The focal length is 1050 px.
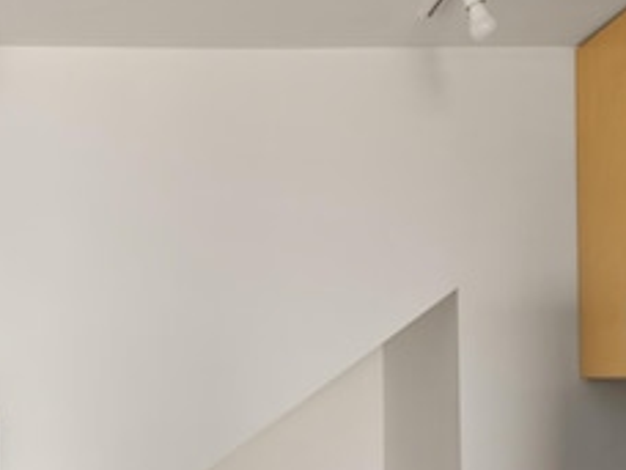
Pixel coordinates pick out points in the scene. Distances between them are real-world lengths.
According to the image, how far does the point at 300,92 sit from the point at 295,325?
2.54 feet

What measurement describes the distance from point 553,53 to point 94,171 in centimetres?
157

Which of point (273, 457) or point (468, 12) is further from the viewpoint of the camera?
point (273, 457)

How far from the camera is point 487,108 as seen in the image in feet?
12.1

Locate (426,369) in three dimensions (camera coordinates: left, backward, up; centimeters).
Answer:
(-41, -391, -50)

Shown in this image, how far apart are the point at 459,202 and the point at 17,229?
1460 mm

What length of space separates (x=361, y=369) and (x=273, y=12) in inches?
76.3

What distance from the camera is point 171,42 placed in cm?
348

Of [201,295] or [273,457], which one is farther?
[273,457]

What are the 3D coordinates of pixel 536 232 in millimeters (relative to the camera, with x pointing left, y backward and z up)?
(-721, -3648, -4)

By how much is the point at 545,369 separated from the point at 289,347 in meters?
0.84

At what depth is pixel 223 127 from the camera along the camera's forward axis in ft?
11.6

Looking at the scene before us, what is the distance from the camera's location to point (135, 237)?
3442mm

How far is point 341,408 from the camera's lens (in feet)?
15.2

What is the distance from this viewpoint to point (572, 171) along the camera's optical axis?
12.2ft

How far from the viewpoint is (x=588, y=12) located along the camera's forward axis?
11.3ft

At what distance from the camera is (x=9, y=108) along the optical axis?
135 inches

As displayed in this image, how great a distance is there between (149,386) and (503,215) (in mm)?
1294

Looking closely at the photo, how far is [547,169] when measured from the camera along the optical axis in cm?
369

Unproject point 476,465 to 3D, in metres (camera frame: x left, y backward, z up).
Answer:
(-0.53, -3.48, -0.76)
